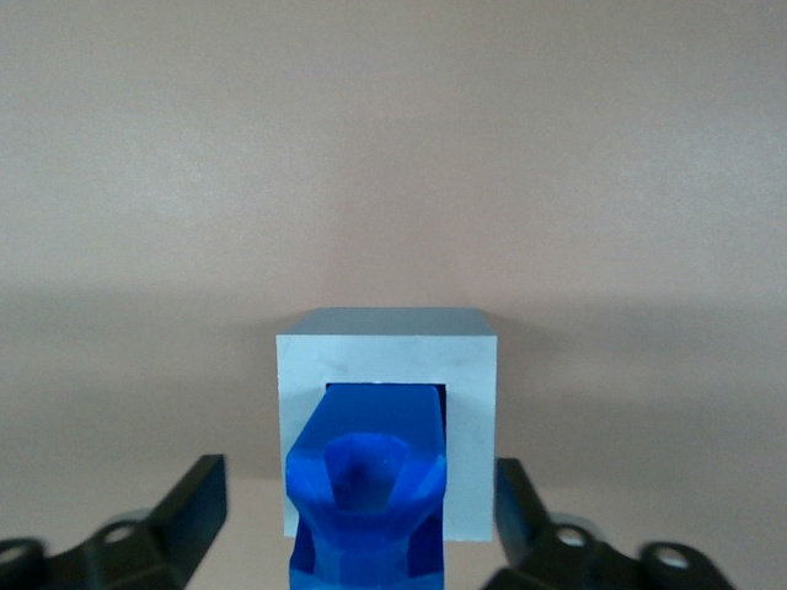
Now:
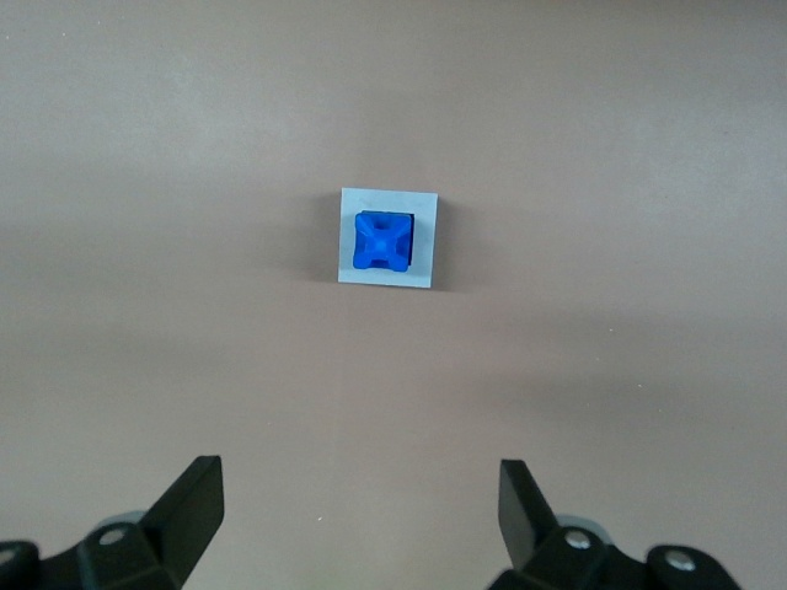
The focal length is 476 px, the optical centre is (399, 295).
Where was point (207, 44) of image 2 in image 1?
[30, 62]
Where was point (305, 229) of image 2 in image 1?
[234, 389]
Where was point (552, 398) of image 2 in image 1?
out of view
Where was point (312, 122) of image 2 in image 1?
[235, 191]
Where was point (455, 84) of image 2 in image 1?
[504, 101]
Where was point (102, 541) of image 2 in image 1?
on the gripper
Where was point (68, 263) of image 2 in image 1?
out of view
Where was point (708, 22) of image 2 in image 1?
out of view
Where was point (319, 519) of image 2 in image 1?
out of view
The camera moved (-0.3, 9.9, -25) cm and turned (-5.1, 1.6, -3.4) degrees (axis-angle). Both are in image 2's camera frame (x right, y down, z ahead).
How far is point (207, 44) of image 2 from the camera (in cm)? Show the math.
Same point in image 1: (30, 62)
Lens distortion: small
Corrected for the turn = (30, 62) rotated by (5.1, -1.6, 3.4) degrees = (5, -23)
Parallax in x = 5 - 207 = -202 px
Pixels from centre = 5 - 399 = -394 px
Depth = (focal length · move right - pixels from centre · move ahead) / parallax = (476 · (-0.3) - (-394) · (-25)) / (-202) = (-142.8 - 9850) / (-202) = -9992.8 / (-202) = 49.5 cm
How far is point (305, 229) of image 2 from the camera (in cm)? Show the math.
Same point in image 1: (234, 389)
Lens distortion: small
Corrected for the turn = (234, 389) rotated by (5.1, -1.6, 3.4) degrees = (217, 336)
Parallax in y = 336 - 229 = 107 px
Pixels from centre = 336 - 295 = 41 px
Depth = (focal length · move down - pixels from centre · move ahead) / parallax = (476 · 9.9 - 41 · (-25)) / 107 = (4712.4 - (-1025)) / 107 = 5737.4 / 107 = 53.6 cm
